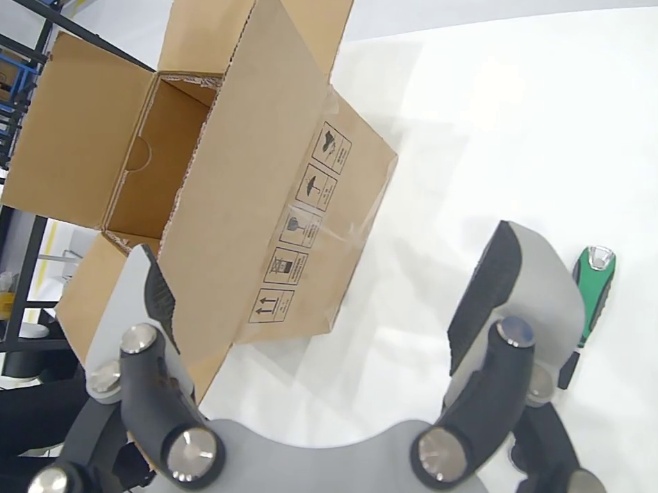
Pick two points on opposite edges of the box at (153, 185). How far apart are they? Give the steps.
Physical size ~ 47.4 cm
Edge pixels: (8, 204), (395, 156)
Size in pixels = sqrt((395 - 8)**2 + (204 - 156)**2) = 390 px
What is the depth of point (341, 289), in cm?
40.6
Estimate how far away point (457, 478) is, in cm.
5.3
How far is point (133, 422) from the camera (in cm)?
6.5
